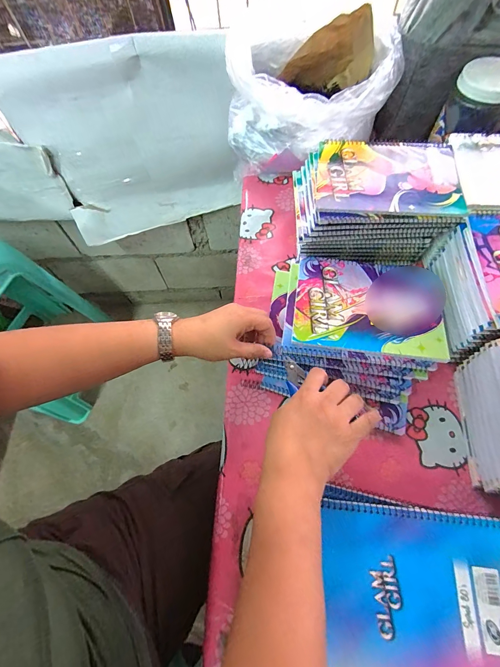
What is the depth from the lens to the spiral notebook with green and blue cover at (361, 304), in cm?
42.5
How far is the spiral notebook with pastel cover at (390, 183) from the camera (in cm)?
44.5
